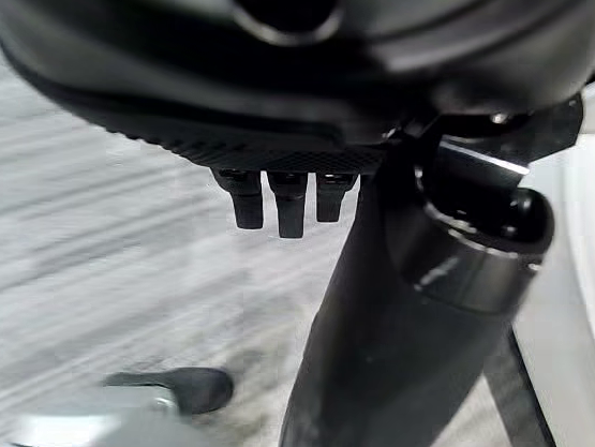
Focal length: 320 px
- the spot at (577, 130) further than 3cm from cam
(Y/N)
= Y
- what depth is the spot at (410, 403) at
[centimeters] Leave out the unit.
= 8.8
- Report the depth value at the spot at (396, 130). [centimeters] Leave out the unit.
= 6.6
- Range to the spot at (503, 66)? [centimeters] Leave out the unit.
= 5.2
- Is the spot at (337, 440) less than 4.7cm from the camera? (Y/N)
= N
